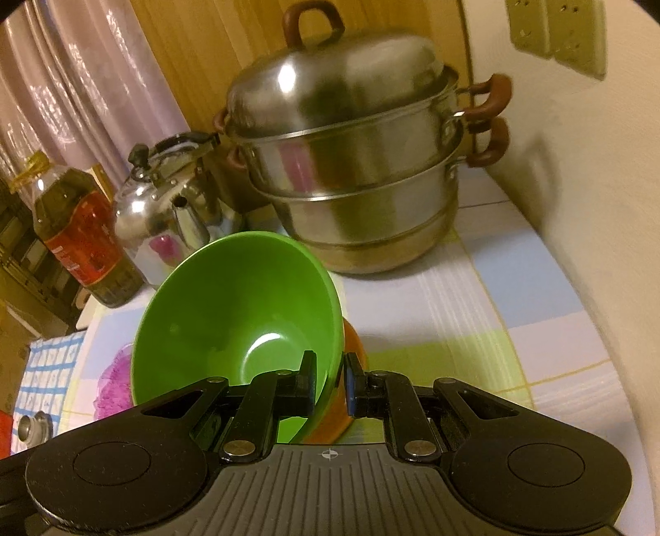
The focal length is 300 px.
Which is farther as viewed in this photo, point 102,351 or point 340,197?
point 102,351

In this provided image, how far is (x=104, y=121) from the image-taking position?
1.070 meters

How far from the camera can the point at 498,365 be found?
285 mm

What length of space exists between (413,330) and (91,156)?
1.783 m

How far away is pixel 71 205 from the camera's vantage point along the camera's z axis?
38.1 cm

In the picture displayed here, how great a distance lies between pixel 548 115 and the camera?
0.270 metres

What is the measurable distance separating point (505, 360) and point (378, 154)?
0.818ft

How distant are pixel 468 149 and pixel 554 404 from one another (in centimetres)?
49.8

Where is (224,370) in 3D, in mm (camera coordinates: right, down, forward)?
(-75, 62, 204)

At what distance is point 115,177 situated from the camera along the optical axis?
1.256 metres

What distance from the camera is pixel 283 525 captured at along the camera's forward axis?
0.037 m

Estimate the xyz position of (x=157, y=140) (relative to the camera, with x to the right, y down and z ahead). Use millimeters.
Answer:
(-855, -715, 1237)

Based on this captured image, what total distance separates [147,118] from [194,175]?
1.176 metres

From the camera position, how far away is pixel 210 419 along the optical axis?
0.073 meters

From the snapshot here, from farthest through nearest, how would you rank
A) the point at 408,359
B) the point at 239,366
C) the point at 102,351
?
the point at 102,351 → the point at 408,359 → the point at 239,366

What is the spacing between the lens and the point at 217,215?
18.40 inches

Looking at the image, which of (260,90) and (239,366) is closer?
(239,366)
